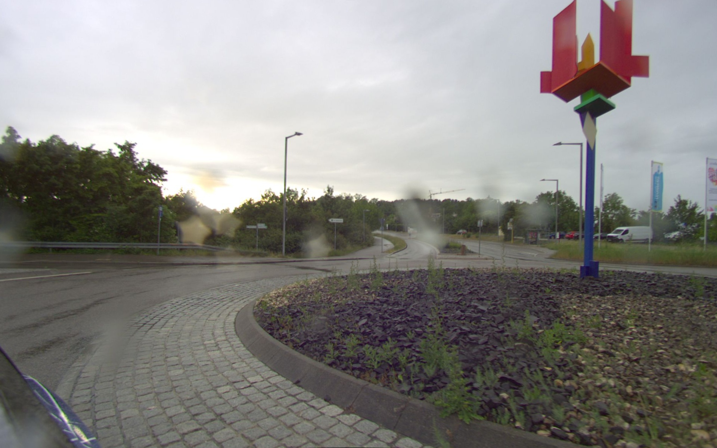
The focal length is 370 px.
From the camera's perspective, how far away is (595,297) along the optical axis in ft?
21.1

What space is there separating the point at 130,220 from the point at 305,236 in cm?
1411

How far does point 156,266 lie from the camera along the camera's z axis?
63.9 feet

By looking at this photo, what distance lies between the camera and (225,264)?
21037 millimetres

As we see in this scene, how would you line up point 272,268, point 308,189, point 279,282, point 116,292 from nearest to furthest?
point 116,292
point 279,282
point 272,268
point 308,189

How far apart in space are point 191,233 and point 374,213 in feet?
138

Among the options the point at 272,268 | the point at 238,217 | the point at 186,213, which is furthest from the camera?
the point at 238,217

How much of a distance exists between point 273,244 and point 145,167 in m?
11.8

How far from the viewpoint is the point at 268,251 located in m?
31.4

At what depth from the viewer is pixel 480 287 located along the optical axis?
7.91m

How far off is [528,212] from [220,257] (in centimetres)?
5269

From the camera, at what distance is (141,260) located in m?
22.9

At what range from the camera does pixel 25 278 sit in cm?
1328

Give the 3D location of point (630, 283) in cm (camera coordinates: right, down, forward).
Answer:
(571, 122, 767)

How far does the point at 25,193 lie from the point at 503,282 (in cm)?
2682

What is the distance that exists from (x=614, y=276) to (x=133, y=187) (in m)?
26.3

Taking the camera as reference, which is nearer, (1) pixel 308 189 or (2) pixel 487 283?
(2) pixel 487 283

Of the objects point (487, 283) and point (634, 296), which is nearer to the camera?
point (634, 296)

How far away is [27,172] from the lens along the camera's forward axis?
69.7ft

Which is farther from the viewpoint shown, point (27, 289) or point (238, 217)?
point (238, 217)

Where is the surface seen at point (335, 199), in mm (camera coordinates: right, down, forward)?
(-2217, -3024, 48842)

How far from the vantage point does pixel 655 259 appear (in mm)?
21903

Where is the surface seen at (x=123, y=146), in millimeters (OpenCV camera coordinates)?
(-18252, -5872, 29649)
